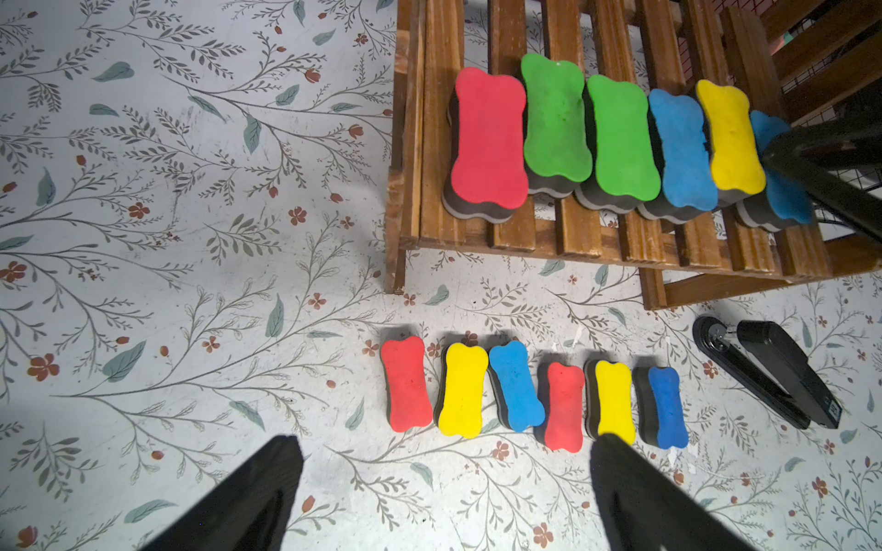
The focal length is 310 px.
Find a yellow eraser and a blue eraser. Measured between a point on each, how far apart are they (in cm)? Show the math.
Yellow eraser: pixel (466, 360), depth ≈ 27.2 cm
Blue eraser: pixel (522, 410), depth ≈ 27.2 cm
Offset across the image ≈ 6.3 cm
Depth offset = 27.2 − 27.2 = 0.0 cm
Distance = √(offset across the image² + depth offset²) = √(6.3² + 0.0²) = 6.3 cm
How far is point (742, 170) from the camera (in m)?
0.180
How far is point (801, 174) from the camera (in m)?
0.169
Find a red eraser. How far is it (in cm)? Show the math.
Location: (409, 410)
Opposite edges: (387, 386), (425, 382)
Size in the image = √((425 − 387)² + (386 − 382)²) = 38 px
Physical size ≈ 3.1 cm
Distance from the camera = focal length × physical size ÷ size in the image = 310 × 3.1 ÷ 38 = 25.3 cm
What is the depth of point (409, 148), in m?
0.163
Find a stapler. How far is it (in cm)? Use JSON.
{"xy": [804, 402], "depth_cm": 31.9}
